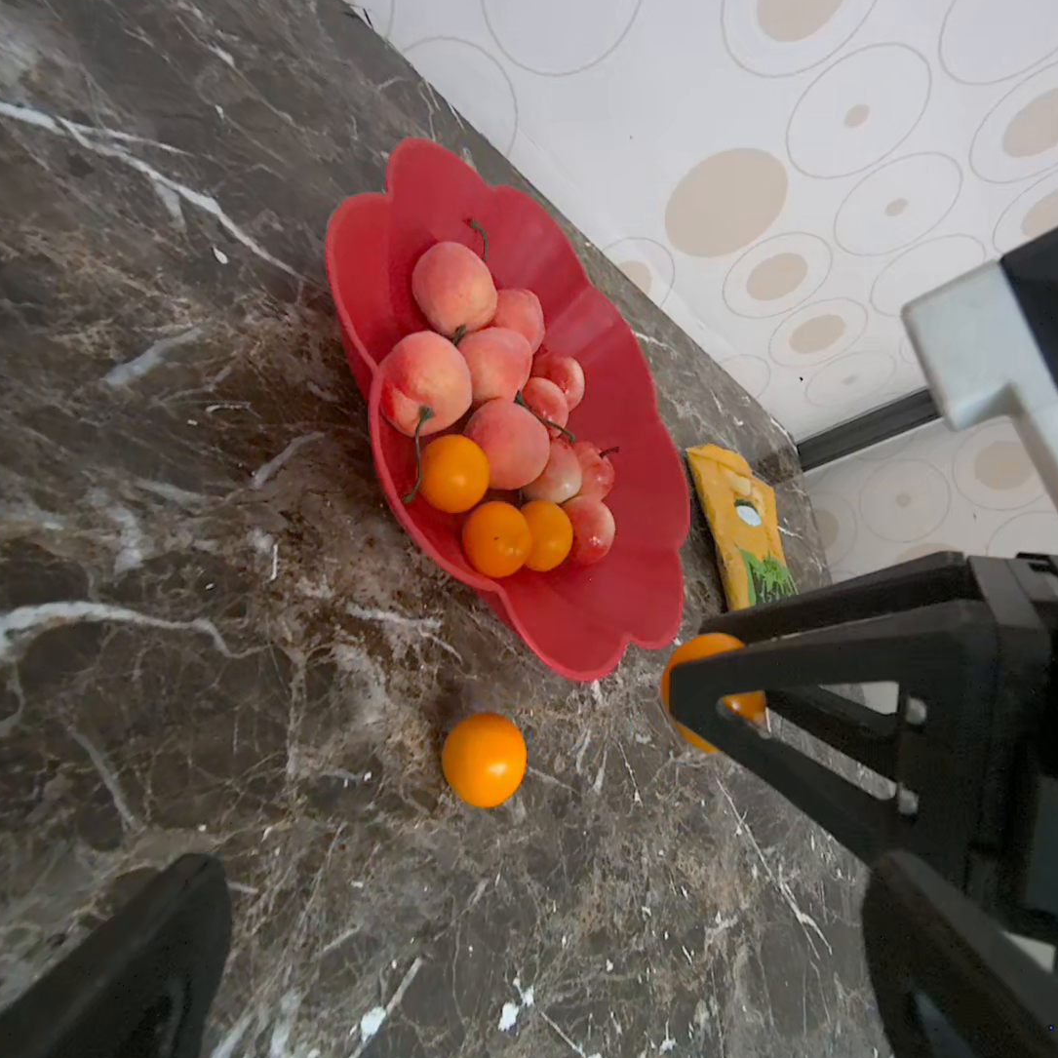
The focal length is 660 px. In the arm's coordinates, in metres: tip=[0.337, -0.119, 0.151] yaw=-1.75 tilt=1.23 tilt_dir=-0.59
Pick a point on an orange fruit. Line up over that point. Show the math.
Orange fruit: at (698, 648)
Going straight down, the gripper lands at: (140, 925)
Gap right in the picture ≈ 0.091 m
Gap up in the picture ≈ 0.066 m
Picture right, in the arm's axes = (cos(yaw), sin(yaw)) = (cos(-1.75), sin(-1.75)) = (-0.178, -0.984)
Picture up, in the arm's axes = (-sin(yaw), cos(yaw)) = (0.984, -0.178)
Move = gap right × picture right + gap up × picture up = 0.091 × (-0.178, -0.984) + 0.066 × (0.984, -0.178) = (0.049, -0.101) m
Goal = tip + move = (0.337, -0.119) + (0.049, -0.101) = (0.386, -0.220) m
Length of the move = √(0.049² + (-0.101)²) = 0.112 m
Already lined up (within 0.02 m)? 0.112 ≥ 0.02, so no
